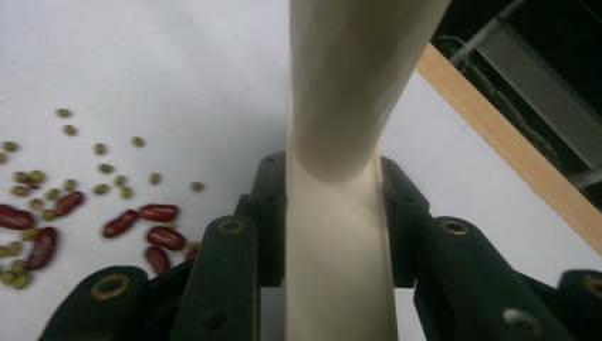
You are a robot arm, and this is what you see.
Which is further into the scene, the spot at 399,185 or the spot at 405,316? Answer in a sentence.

Checking the spot at 399,185 against the spot at 405,316, the farther from the camera turns out to be the spot at 405,316.

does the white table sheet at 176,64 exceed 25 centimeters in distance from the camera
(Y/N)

N

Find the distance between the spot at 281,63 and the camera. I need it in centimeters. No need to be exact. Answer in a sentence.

The range from the camera to the spot at 281,63 is 21 centimeters.

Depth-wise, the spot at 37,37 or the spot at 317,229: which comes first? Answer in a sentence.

Between the spot at 37,37 and the spot at 317,229, the lens is nearest to the spot at 317,229.

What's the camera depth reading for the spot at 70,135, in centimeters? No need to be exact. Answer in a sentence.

From where the picture was taken, the spot at 70,135 is about 14 centimeters away.

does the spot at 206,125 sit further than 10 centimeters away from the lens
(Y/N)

Y

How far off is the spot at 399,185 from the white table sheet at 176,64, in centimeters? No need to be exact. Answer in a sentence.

As the crow flies, the white table sheet at 176,64 to the spot at 399,185 is 15 centimeters.

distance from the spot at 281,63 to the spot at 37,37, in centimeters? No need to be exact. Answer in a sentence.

From the spot at 281,63 to the spot at 37,37 it is 13 centimeters.

